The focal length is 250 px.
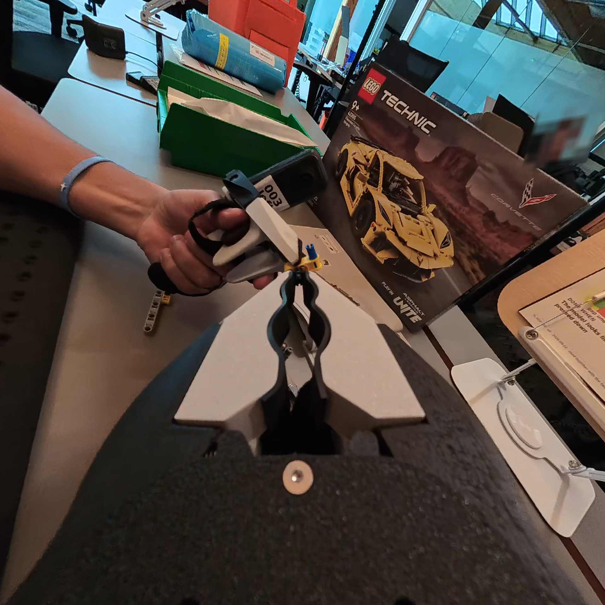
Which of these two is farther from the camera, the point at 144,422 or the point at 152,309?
the point at 152,309

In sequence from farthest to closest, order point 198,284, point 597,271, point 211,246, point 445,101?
point 445,101
point 597,271
point 198,284
point 211,246

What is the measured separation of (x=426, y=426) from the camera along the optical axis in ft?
0.204

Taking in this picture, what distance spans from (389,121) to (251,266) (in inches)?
15.03

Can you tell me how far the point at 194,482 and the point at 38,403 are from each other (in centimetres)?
22.1

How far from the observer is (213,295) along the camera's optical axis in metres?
0.319

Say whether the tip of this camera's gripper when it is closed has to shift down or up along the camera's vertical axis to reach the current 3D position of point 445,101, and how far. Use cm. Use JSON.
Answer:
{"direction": "up", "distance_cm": 262.6}

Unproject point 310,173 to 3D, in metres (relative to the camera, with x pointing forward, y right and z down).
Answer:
(0.262, 0.008, -0.133)

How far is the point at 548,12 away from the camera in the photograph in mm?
3017

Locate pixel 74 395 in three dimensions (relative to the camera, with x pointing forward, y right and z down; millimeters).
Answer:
(202, -182, 74)

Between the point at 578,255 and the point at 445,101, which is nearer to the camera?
the point at 578,255

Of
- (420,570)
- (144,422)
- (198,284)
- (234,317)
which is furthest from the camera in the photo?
(198,284)

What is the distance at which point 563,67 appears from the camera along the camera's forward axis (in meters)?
2.894

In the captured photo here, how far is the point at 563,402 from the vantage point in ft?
5.543

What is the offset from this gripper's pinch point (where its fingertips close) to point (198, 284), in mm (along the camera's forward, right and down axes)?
(77, -93, -1)

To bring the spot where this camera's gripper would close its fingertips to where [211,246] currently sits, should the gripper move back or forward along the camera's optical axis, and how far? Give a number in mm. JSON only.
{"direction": "forward", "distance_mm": 43}

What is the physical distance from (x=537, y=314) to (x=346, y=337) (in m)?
0.367

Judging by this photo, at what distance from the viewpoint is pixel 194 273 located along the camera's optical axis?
0.728 feet

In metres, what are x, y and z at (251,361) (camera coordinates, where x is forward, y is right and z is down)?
(0.080, -0.016, 0.019)

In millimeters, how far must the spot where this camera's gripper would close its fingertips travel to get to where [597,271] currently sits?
383

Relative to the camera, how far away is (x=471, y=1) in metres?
3.713

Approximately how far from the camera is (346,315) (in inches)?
3.93

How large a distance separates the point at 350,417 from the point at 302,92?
5099mm

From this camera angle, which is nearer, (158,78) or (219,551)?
(219,551)

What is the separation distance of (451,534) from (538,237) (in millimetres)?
383

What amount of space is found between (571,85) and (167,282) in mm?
4735

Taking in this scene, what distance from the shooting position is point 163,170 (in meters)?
0.439
